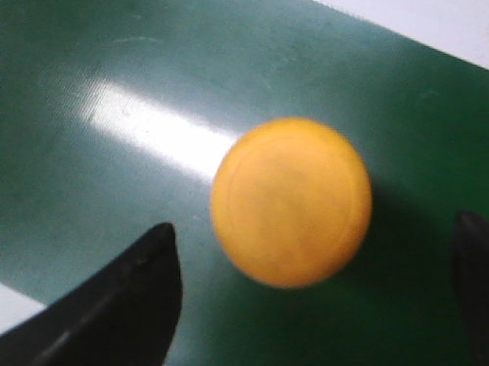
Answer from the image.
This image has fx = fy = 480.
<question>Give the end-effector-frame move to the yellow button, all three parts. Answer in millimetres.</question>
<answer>It's 7 mm left, 14 mm up and 3 mm forward.</answer>
